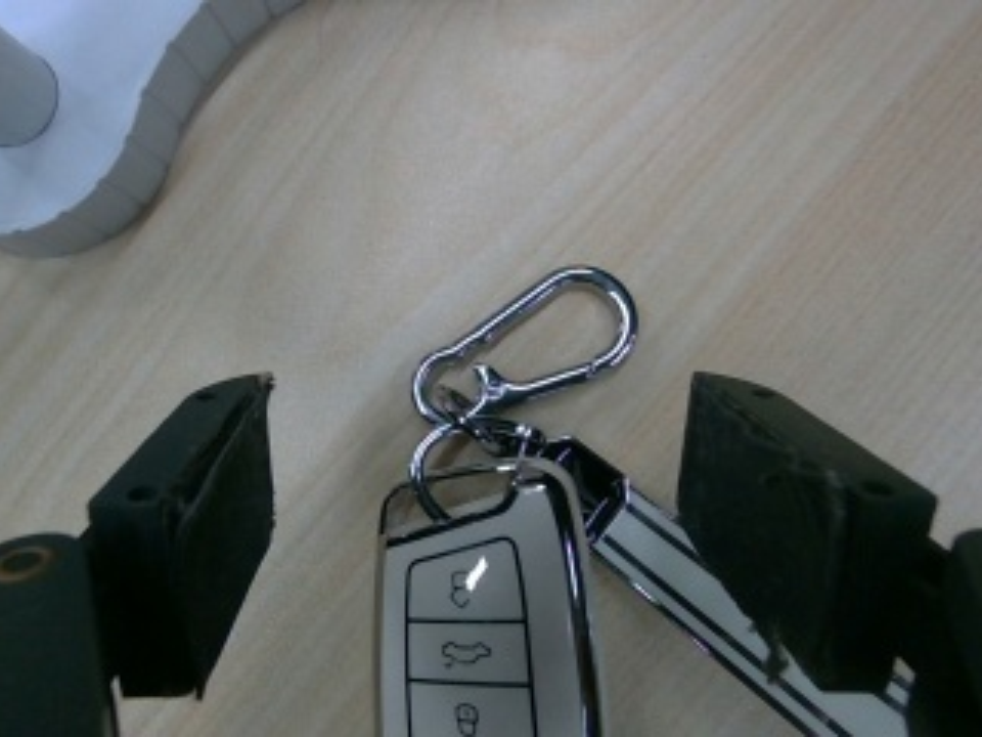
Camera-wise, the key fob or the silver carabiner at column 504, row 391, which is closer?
key fob
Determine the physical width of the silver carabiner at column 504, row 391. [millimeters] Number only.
18
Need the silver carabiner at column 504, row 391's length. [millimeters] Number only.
48
